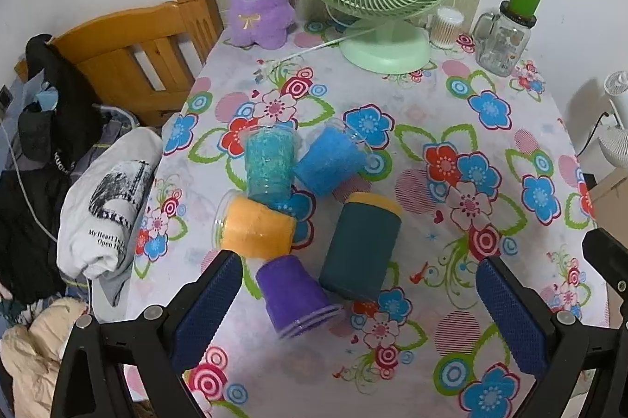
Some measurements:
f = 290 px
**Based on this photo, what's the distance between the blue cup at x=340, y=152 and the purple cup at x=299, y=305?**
~17.1 centimeters.

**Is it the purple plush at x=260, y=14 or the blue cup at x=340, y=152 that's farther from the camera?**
The purple plush.

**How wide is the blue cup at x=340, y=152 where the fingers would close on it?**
~6.1 centimeters.

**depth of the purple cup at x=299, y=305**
~23.7 centimeters.

